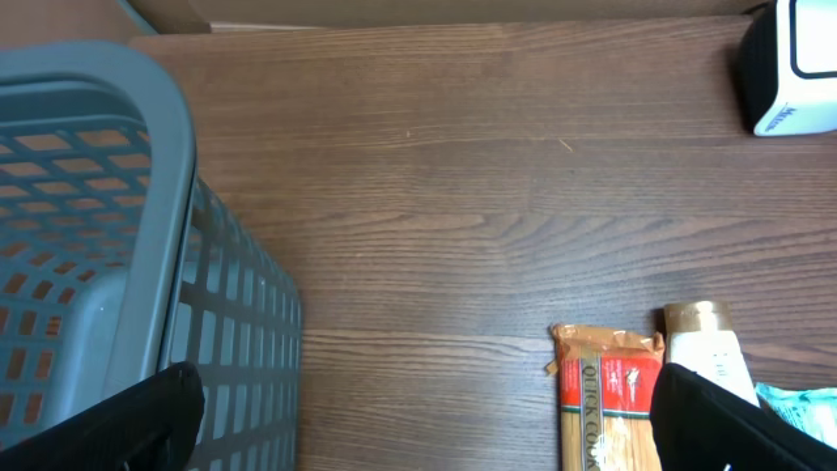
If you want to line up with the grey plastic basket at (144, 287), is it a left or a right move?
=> left
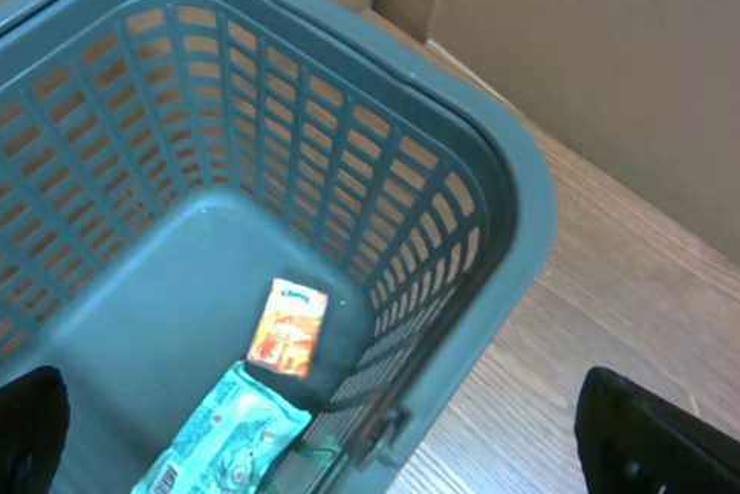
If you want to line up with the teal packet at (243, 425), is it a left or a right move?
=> left
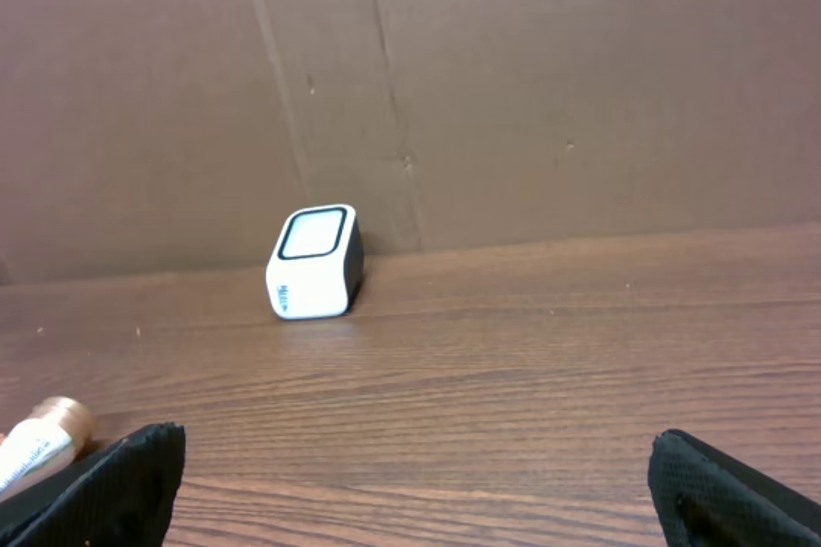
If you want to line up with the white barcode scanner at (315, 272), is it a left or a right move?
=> left
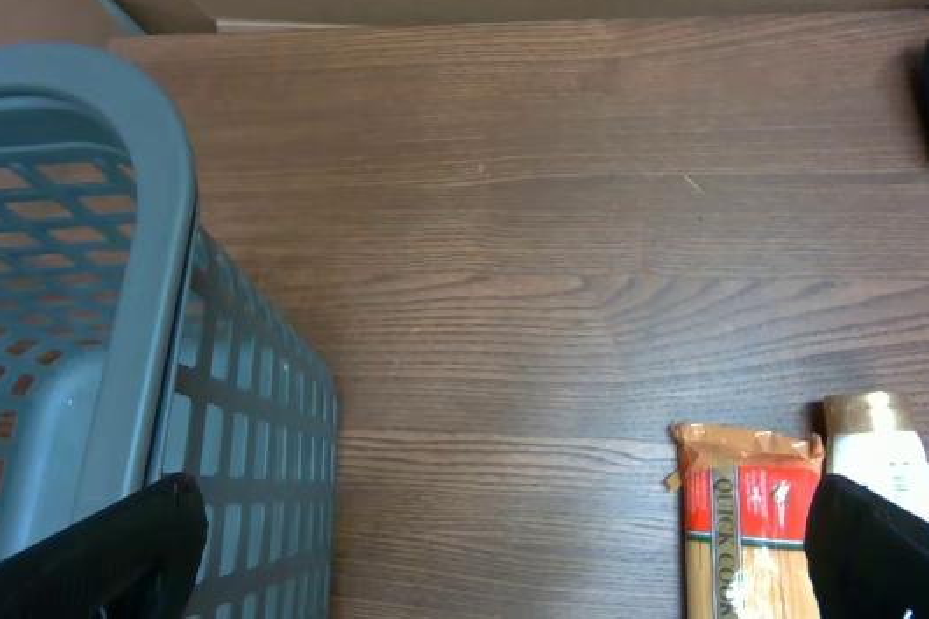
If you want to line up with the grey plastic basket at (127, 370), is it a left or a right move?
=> left
